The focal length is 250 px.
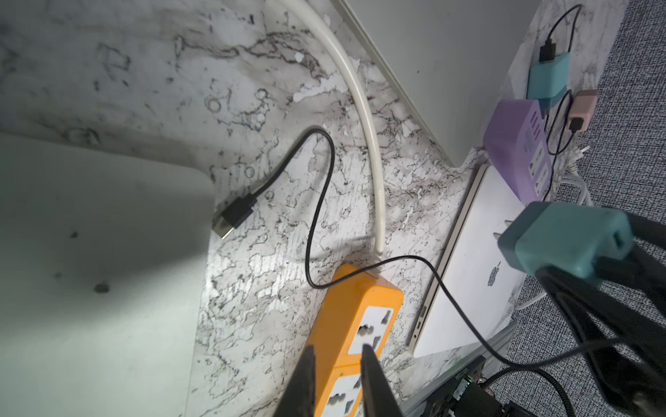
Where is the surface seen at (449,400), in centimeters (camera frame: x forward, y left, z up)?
(39.6, -18.8, -29.1)

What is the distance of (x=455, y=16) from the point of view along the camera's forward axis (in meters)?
0.167

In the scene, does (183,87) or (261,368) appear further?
(261,368)

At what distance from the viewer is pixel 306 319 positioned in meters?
0.172

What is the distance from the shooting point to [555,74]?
0.272 m

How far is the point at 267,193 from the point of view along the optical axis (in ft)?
0.431

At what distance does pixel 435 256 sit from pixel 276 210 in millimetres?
197

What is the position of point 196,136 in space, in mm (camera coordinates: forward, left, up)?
(106, 58, 28)

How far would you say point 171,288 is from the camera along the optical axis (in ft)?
0.337

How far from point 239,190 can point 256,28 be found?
0.067m

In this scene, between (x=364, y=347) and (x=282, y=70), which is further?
(x=282, y=70)

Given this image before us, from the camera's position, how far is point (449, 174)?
0.238 m

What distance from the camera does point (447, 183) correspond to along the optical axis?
0.241 metres

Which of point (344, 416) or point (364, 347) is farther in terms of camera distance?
point (344, 416)

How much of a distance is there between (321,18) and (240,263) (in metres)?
0.119

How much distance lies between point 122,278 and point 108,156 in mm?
42

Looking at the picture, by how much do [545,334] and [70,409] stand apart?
31.34 inches

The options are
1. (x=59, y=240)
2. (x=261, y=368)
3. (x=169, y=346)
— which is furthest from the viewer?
(x=261, y=368)

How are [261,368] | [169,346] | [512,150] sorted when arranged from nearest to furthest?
1. [169,346]
2. [261,368]
3. [512,150]

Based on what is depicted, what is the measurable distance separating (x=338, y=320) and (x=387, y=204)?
0.088 meters

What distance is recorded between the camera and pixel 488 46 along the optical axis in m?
0.199

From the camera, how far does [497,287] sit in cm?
38.7

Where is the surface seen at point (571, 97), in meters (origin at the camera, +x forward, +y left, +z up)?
(0.402, -0.379, 0.165)
